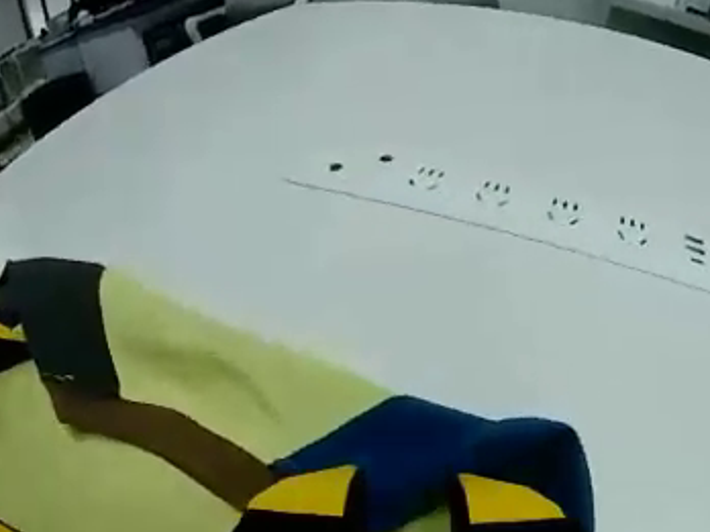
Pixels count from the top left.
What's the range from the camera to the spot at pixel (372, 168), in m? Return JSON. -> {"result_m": 0.296}
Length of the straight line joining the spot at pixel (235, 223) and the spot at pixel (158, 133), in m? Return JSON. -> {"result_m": 0.208}
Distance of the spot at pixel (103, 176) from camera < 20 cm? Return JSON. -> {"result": false}
